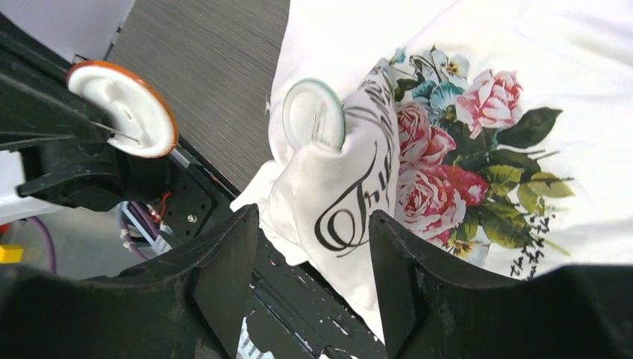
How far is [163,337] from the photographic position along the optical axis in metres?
0.063

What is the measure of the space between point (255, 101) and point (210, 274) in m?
0.319

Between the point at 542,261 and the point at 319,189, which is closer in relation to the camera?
the point at 319,189

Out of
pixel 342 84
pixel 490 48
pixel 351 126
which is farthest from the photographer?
pixel 342 84

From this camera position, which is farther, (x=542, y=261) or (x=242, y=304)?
(x=542, y=261)

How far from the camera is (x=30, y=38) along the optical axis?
120 mm

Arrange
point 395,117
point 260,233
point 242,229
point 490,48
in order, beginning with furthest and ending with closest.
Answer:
point 260,233, point 490,48, point 395,117, point 242,229

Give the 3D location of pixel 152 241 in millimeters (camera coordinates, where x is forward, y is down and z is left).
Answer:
(434, 83, 224)

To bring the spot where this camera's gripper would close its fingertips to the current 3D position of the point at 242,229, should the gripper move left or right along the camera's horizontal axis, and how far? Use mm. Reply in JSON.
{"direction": "left", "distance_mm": 25}

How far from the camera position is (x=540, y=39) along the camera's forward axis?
255 mm

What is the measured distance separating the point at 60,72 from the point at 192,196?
29.0cm

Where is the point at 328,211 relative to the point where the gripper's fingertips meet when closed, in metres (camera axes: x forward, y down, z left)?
(0.036, 0.001, -0.009)

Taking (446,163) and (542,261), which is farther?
(446,163)

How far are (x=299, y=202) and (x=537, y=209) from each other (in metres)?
0.194

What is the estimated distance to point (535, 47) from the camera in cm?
25.6

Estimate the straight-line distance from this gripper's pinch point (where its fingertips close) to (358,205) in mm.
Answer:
47

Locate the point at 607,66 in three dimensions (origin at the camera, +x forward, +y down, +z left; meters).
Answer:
(0.238, -0.084, -0.215)

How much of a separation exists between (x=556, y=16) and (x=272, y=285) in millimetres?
351

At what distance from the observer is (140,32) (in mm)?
483

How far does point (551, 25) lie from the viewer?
0.252 meters

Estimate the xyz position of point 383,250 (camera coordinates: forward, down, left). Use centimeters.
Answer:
(11.7, 2.5, -2.4)

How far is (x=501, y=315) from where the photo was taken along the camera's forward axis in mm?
49

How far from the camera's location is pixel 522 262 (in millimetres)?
248

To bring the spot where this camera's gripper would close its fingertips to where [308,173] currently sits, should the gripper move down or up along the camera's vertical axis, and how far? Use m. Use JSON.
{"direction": "up", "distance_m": 0.020}

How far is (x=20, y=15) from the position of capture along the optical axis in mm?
471

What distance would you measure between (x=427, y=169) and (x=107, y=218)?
462 millimetres

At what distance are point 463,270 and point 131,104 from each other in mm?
124
